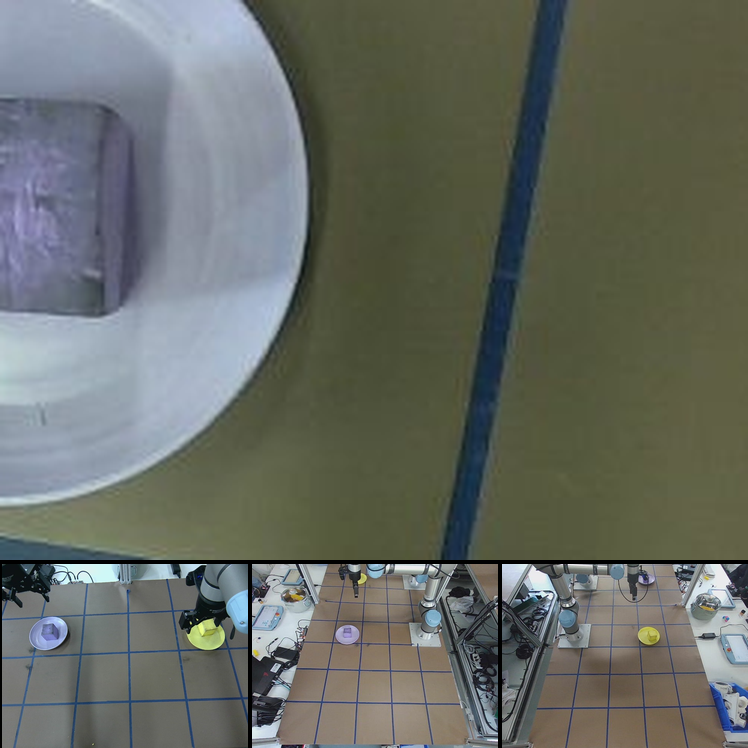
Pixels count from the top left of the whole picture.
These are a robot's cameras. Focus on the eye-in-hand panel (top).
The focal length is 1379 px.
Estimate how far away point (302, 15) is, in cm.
46.2
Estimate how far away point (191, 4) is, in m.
0.445
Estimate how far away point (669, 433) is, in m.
0.481
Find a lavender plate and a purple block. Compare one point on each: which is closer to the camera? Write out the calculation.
Lavender plate: at (174, 352), depth ~ 46.6 cm
Purple block: at (19, 204), depth ~ 40.4 cm
Comparison: 40.4 < 46.6
Closer to the camera: purple block
